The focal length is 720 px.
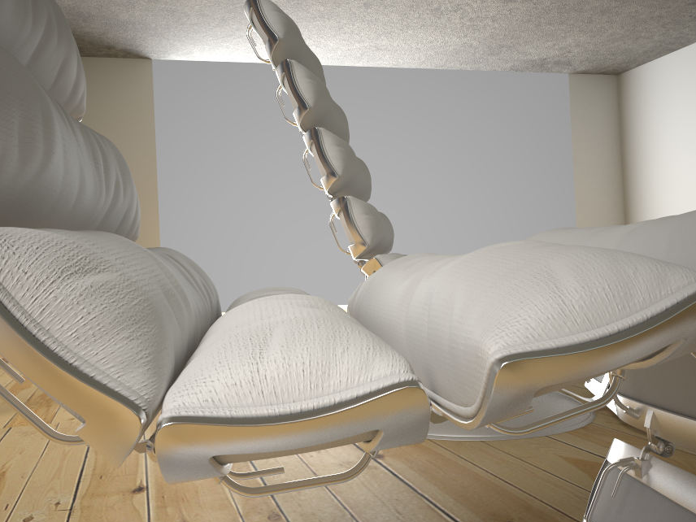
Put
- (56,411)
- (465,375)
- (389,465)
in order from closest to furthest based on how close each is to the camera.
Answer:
(465,375) < (389,465) < (56,411)

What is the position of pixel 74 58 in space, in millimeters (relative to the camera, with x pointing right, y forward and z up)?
(-279, 729, 206)

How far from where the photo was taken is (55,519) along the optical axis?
43.4 inches

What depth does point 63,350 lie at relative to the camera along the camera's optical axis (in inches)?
12.2

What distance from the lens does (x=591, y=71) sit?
26.6 feet

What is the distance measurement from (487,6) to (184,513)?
556 cm

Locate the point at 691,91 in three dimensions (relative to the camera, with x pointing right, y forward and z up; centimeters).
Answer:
(346, 729, 171)

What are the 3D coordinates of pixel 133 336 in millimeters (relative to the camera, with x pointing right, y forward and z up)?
(-99, 331, -35)

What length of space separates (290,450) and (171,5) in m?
5.70

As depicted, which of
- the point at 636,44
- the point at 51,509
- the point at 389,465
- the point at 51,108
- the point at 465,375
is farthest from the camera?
the point at 636,44

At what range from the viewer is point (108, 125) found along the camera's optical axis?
22.0 ft

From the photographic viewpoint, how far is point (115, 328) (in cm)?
33

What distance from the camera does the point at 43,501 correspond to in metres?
1.20

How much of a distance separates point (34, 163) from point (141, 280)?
4.2 inches

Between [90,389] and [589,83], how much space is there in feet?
28.5

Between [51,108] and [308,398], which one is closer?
[308,398]

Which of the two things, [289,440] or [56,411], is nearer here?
[289,440]

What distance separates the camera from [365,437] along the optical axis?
1.17 feet

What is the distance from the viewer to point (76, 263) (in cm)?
34

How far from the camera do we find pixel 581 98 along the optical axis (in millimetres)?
8201

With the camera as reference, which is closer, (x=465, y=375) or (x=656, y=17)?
(x=465, y=375)

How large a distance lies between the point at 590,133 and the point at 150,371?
8.53 m

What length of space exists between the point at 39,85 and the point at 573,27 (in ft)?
22.3
